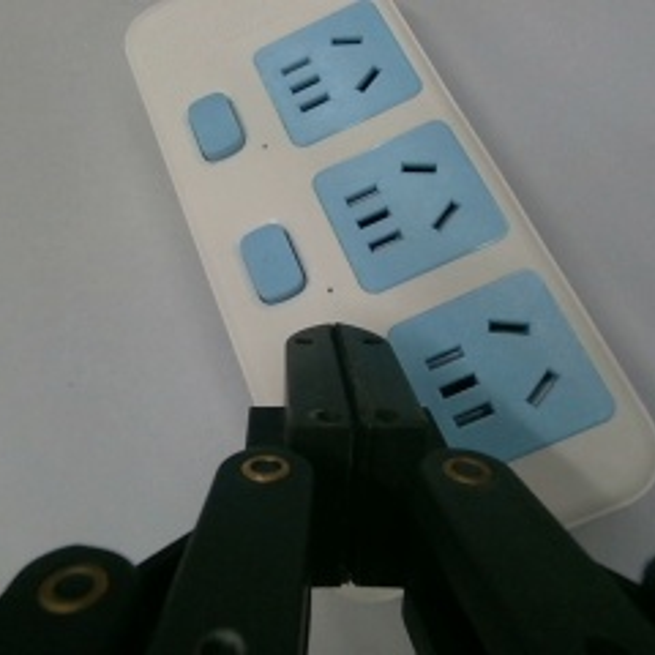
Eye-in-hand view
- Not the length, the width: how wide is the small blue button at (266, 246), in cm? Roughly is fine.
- 1 cm
